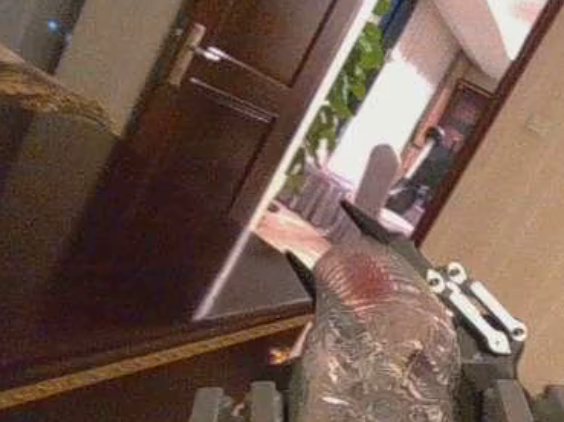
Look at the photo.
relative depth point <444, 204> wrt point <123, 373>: 213 centimeters.
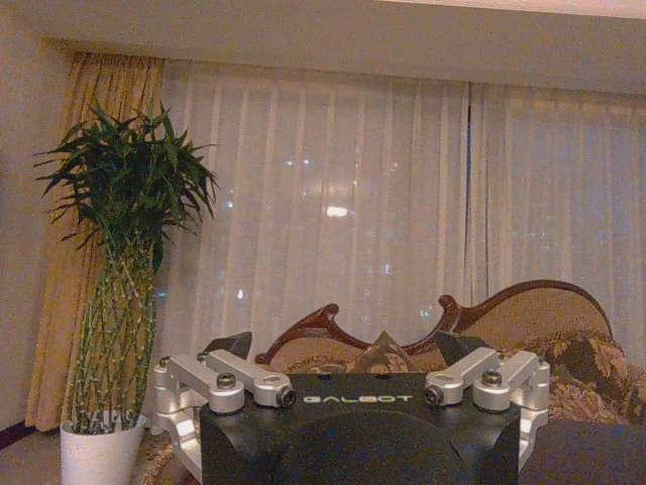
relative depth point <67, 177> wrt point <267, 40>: -45 centimeters.
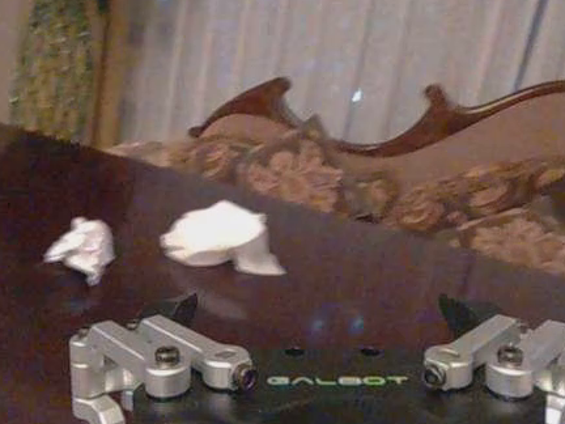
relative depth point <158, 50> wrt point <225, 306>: 239 centimeters.
